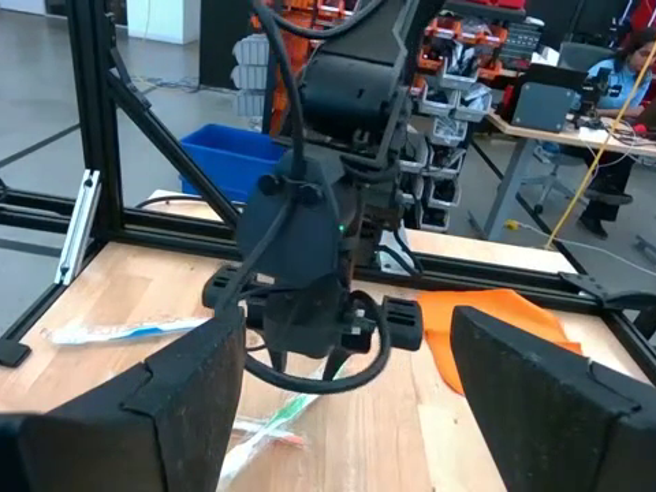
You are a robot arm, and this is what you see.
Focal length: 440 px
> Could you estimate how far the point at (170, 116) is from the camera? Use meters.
3.51 m
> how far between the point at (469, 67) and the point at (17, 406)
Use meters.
2.07 m
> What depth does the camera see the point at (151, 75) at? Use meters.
4.36 m
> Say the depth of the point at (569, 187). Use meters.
3.48 m
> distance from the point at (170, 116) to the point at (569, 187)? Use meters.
3.18 m
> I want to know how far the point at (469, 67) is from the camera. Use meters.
1.98 m
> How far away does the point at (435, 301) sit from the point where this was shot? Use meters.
0.62 m
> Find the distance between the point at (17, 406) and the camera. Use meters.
0.37 m
